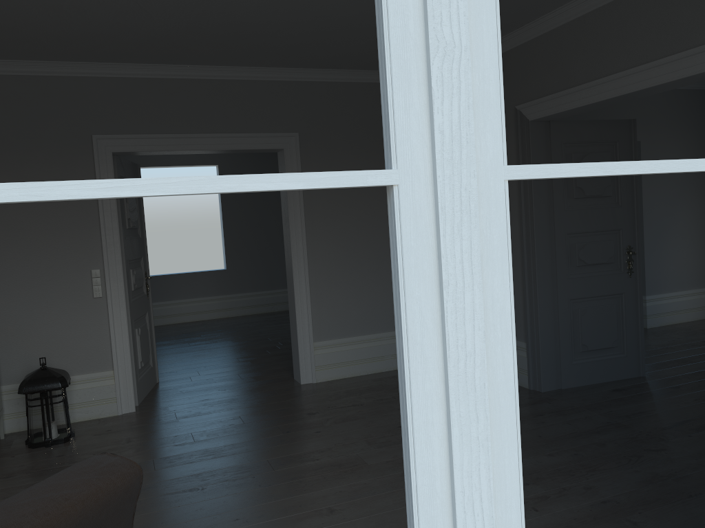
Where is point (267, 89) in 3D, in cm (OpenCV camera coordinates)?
(-72, -145, 520)

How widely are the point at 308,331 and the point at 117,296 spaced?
5.26ft

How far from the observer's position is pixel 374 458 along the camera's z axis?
3.61 meters

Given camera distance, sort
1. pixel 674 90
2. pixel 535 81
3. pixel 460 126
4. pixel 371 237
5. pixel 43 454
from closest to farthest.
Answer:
pixel 460 126 → pixel 43 454 → pixel 535 81 → pixel 371 237 → pixel 674 90

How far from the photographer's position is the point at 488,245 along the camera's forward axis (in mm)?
741

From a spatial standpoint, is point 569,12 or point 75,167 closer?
point 569,12

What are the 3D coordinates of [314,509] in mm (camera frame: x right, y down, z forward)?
(-189, 1235, 3022)

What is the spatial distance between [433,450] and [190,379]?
546cm

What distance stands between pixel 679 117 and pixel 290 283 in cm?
486

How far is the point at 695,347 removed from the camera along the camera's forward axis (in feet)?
19.0

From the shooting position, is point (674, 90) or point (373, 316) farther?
point (674, 90)

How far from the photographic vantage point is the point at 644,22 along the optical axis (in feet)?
11.6

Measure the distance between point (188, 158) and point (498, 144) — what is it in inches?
366

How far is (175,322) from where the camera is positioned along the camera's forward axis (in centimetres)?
948

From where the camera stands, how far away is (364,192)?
18.2 ft

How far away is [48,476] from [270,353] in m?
3.28

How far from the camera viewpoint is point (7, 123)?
4.51m

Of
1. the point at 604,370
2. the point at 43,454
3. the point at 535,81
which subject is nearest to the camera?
the point at 43,454

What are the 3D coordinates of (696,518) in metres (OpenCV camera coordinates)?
(1.52, 1.14, 2.70)

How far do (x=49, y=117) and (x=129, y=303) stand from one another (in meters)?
1.56

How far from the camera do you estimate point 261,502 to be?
3129mm

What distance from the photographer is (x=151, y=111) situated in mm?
4869

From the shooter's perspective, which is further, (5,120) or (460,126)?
(5,120)
